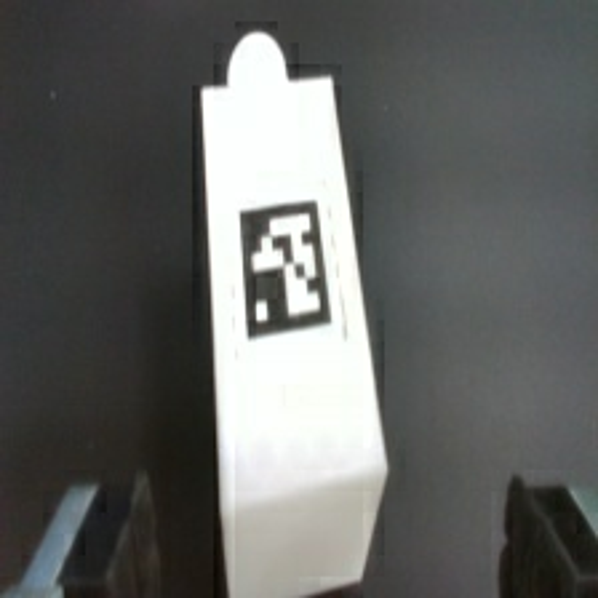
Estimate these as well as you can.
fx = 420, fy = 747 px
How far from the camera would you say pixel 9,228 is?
13.6 centimetres
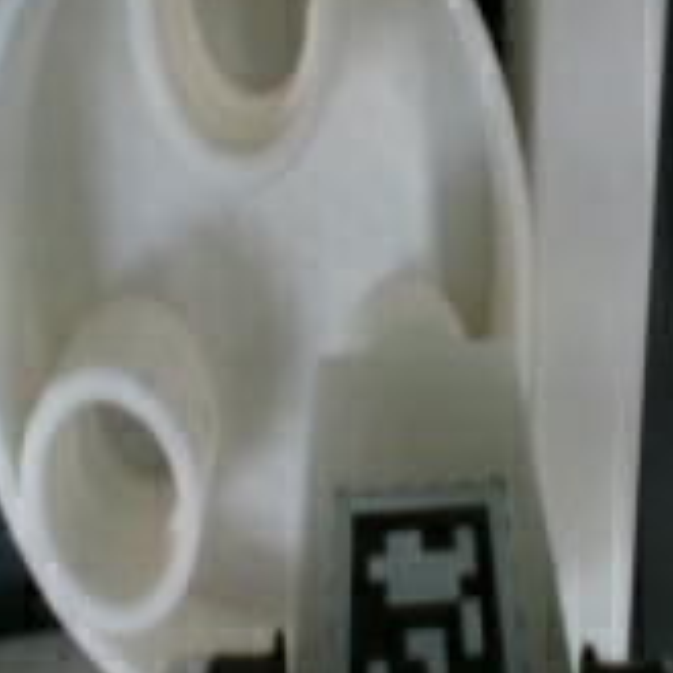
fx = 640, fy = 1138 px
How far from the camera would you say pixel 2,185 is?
12.5 centimetres
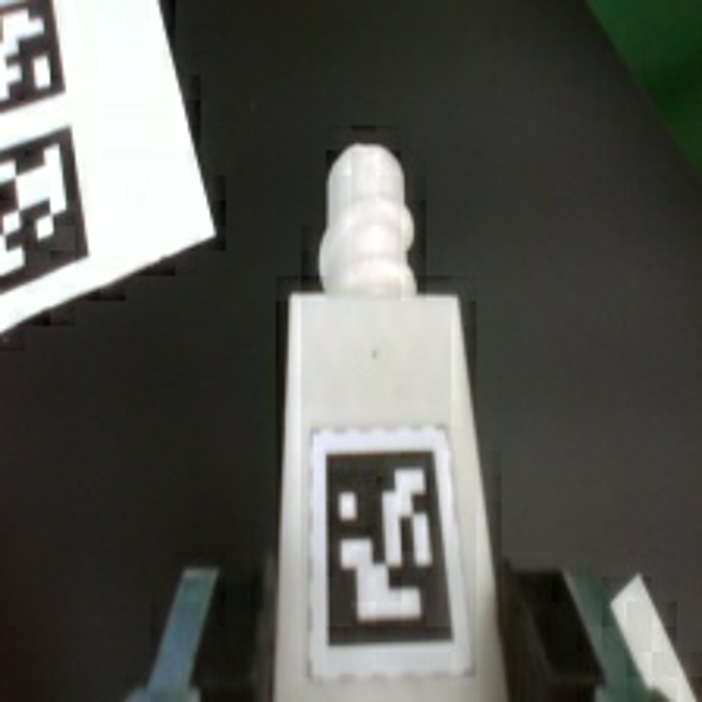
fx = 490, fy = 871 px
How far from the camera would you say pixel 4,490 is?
17.2 centimetres
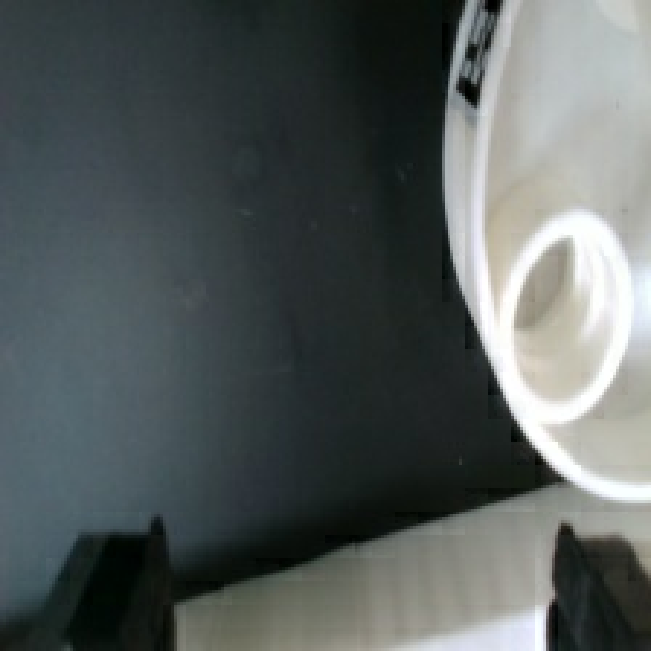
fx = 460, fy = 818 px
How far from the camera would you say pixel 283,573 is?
16.9 centimetres
